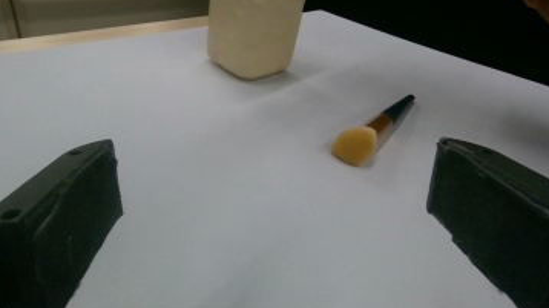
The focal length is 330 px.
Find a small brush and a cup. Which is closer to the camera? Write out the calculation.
Small brush: pixel (371, 132), depth ~ 26.3 cm
Cup: pixel (256, 17), depth ~ 32.1 cm
Compare the depths: 26.3 < 32.1
Answer: small brush
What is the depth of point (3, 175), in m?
0.21
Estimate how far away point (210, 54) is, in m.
0.38
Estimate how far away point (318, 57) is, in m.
0.46
